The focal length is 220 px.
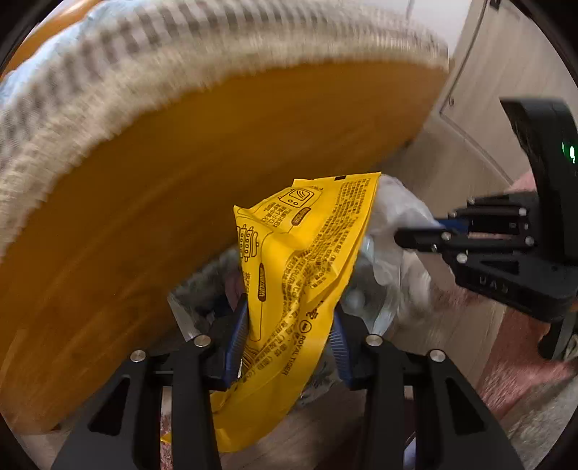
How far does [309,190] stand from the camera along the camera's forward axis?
13.9 centimetres

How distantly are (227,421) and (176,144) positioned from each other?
0.571ft

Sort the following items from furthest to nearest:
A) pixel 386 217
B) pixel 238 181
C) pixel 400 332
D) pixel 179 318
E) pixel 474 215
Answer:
pixel 400 332 → pixel 179 318 → pixel 238 181 → pixel 386 217 → pixel 474 215

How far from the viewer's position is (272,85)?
0.475 ft

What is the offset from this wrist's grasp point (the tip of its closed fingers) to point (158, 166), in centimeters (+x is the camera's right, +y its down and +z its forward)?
(-9.0, -9.0, 0.1)

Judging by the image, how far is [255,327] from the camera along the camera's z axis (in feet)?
0.327

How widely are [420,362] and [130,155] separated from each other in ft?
0.603

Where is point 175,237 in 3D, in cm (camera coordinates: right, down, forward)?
(-11.2, -0.6, 20.2)

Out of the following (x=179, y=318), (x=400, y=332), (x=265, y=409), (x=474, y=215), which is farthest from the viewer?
(x=400, y=332)

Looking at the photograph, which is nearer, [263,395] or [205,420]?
[205,420]

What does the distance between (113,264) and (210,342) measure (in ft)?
0.506

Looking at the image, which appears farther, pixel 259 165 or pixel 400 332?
pixel 400 332

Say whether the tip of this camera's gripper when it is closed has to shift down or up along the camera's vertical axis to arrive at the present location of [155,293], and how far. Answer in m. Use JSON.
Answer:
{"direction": "down", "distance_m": 0.027}

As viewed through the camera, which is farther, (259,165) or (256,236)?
(259,165)

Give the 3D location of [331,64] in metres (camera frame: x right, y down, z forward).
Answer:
(0.043, -0.173, 0.159)

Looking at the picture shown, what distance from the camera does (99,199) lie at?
10.7 cm

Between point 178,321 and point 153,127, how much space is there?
237 millimetres

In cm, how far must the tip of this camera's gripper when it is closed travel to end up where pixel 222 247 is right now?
18.4

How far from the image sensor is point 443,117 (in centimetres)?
86.3

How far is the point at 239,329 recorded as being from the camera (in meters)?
0.085

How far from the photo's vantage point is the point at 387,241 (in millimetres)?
169

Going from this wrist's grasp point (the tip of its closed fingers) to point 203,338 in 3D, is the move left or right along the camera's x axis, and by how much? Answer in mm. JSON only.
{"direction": "left", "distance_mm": 31}

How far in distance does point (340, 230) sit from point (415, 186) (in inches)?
26.74

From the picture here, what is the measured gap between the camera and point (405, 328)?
1.412 ft

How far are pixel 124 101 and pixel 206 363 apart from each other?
5.29 inches

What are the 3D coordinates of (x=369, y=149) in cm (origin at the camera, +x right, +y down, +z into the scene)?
(17.9, -20.4, 42.6)

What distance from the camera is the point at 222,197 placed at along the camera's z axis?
0.215 metres
